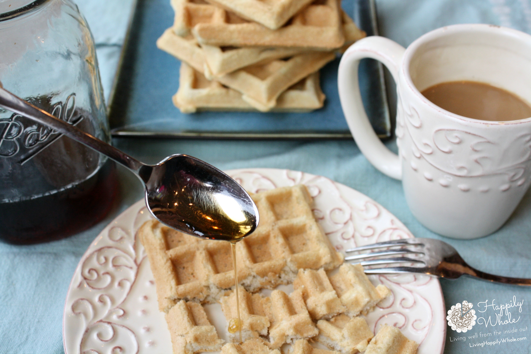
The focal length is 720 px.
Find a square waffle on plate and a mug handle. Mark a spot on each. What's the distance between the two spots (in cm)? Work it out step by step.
Square waffle on plate: pixel (253, 253), depth ≈ 39.6 cm
Mug handle: pixel (356, 103), depth ≈ 42.1 cm
Offset in the image plane ≈ 10.4 cm
Depth offset = 42.1 − 39.6 = 2.5 cm
Total distance = √(offset in the image plane² + depth offset²) = √(10.4² + 2.5²) = 10.7 cm
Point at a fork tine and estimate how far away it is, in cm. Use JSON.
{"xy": [383, 253], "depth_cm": 38.4}
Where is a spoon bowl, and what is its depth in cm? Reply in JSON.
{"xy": [199, 200], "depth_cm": 37.2}
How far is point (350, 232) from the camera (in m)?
0.405
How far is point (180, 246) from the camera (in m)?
0.390
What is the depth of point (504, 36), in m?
0.375
